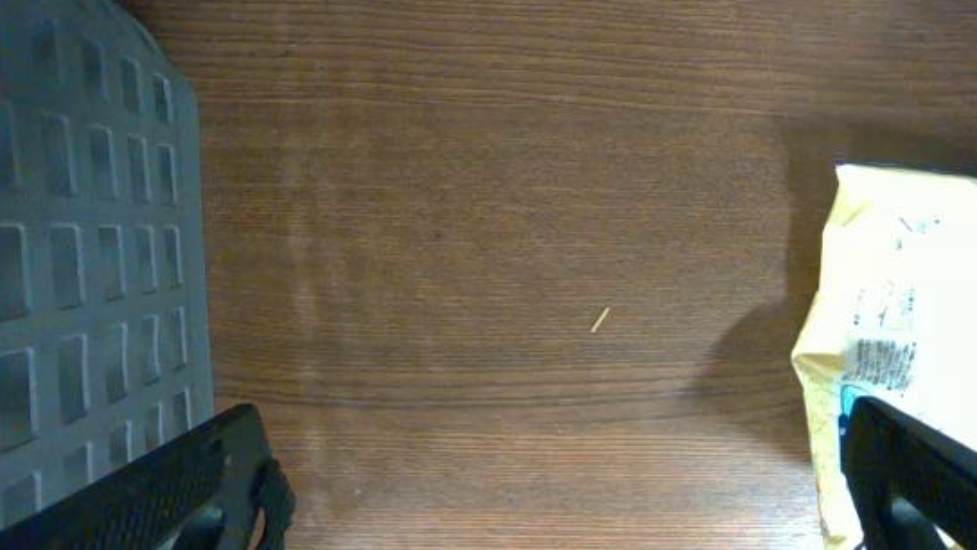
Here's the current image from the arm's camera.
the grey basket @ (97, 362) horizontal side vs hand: left
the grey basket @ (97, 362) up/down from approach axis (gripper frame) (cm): 6.8 down
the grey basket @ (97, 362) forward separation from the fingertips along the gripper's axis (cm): 10.1
